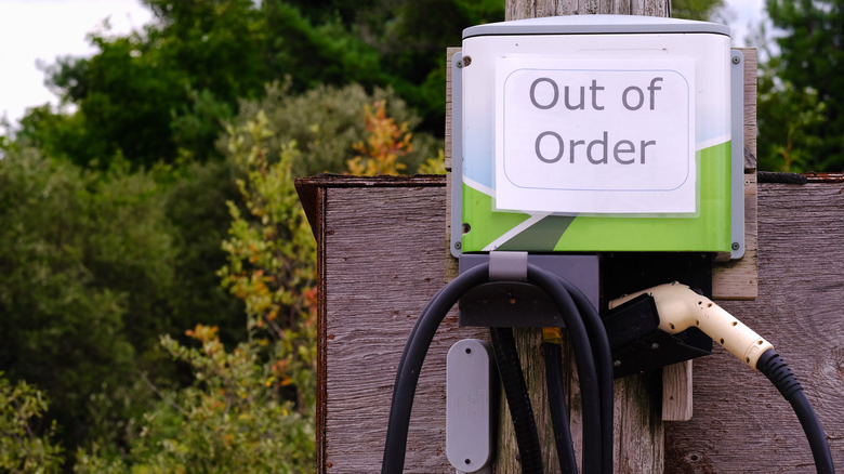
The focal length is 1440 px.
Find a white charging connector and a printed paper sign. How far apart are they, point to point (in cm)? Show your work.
White charging connector: at (702, 318), depth ~ 197.4 cm
Printed paper sign: at (596, 136), depth ~ 197.7 cm
Offset across the image ~ 28.9 cm
Depth offset = 197.7 - 197.4 = 0.3 cm
Total distance = sqrt(offset across the image**2 + depth offset**2) = sqrt(28.9**2 + 0.3**2) = 28.9 cm
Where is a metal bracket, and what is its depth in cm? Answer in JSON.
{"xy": [523, 293], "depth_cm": 196.9}
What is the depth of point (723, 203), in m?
1.985
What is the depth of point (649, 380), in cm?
210.2
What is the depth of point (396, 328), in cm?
243.4
